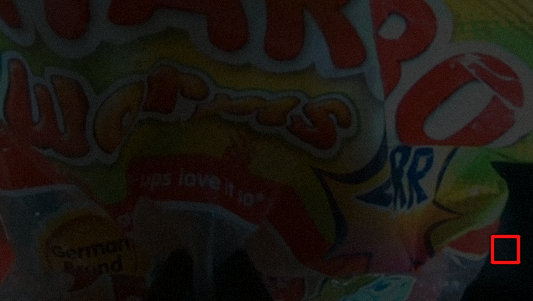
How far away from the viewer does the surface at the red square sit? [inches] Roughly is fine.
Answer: Its depth is about 13 inches.
